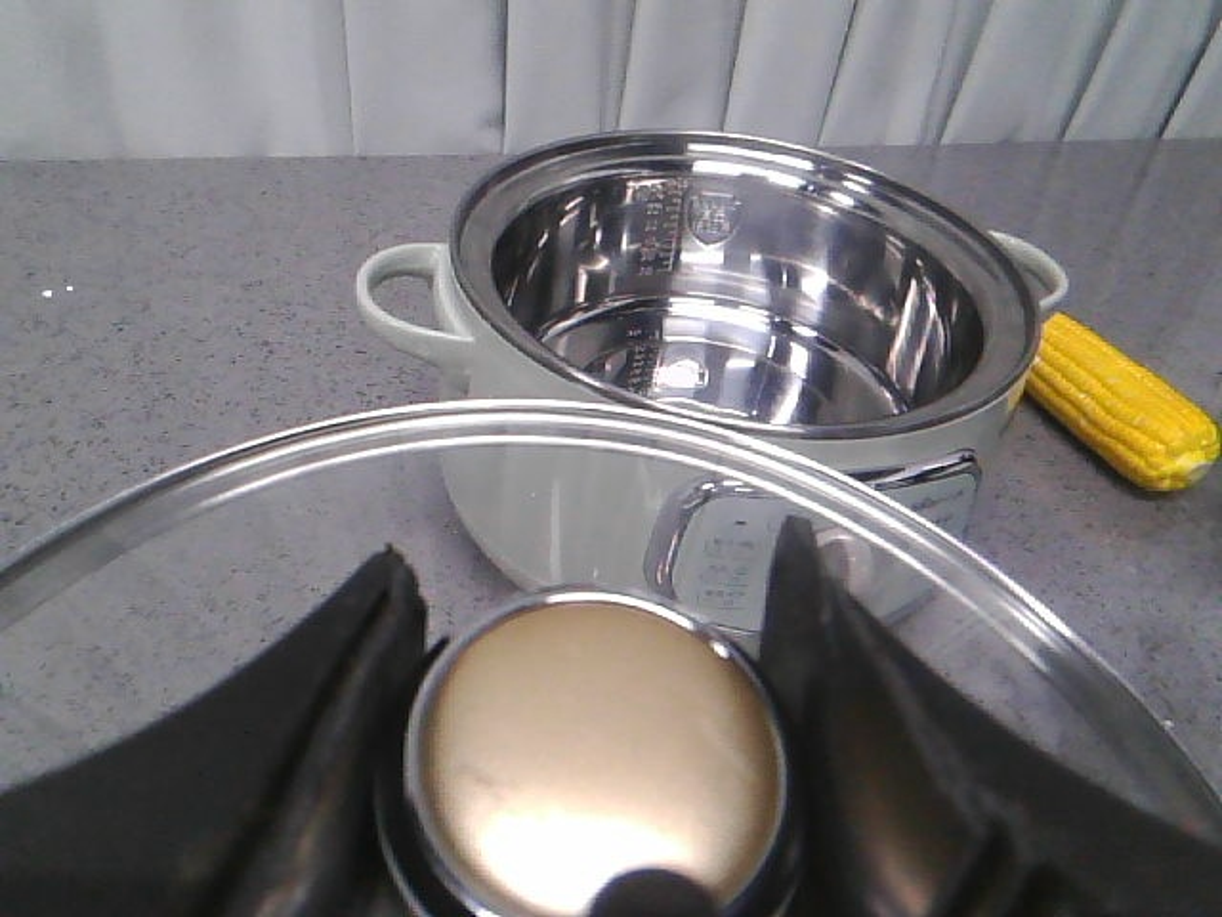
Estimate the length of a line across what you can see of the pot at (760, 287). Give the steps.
Actual size ≈ 22.0 cm
Edges: (452, 225), (1022, 379)
Apparent size = √((1022 - 452)² + (379 - 225)²) = 590 px
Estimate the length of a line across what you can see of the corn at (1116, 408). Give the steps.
Actual size ≈ 5.1 cm
Edges: (1088, 445), (1147, 370)
Apparent size = √((1147 - 1088)² + (445 - 370)²) = 95 px
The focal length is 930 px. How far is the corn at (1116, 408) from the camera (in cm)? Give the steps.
Depth = focal length × actual size / apparent size = 930 × 5.1 / 95 = 49.9 cm
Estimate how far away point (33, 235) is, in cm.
58.5
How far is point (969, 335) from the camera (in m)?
0.380
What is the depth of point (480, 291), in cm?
34.2
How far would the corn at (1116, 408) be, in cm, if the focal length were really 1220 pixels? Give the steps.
Depth = focal length × actual size / apparent size = 1220 × 5.1 / 95 = 65.5 cm
